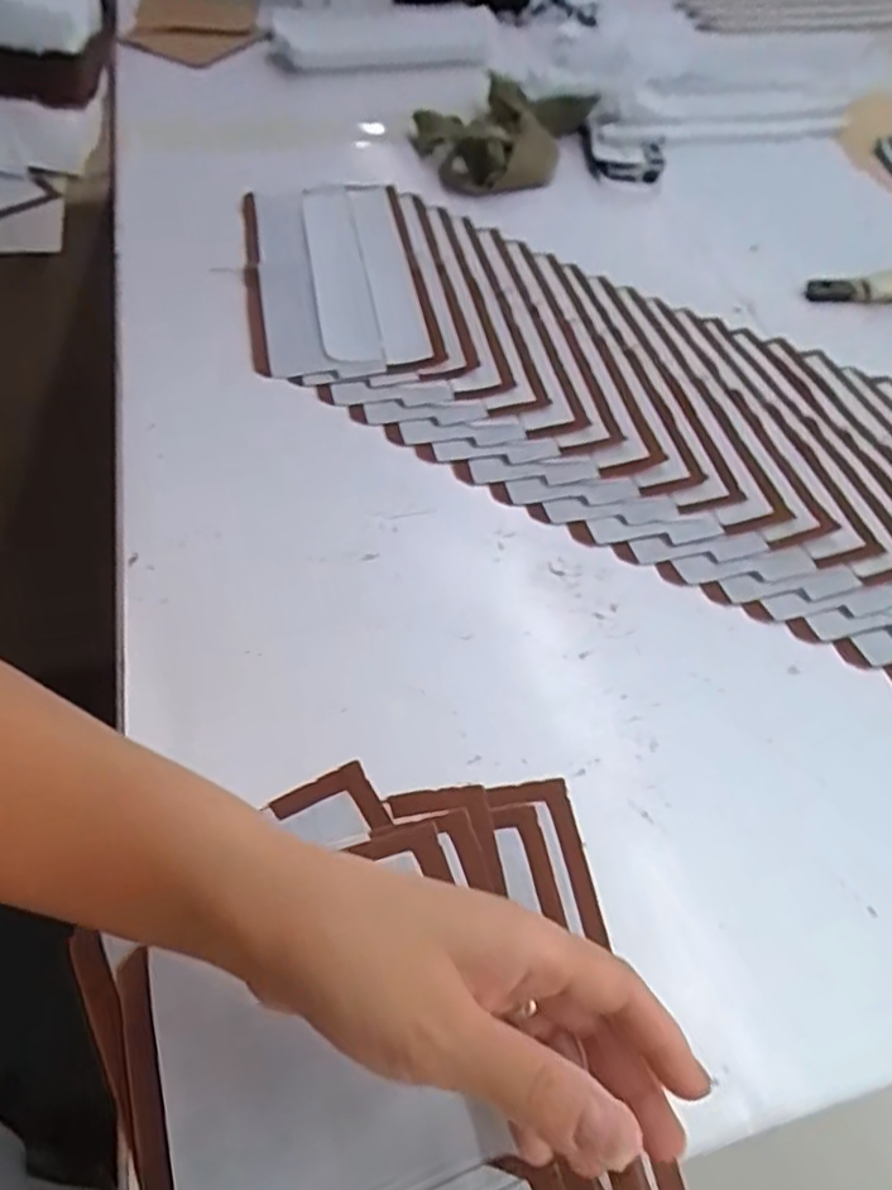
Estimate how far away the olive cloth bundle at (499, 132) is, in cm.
62.4
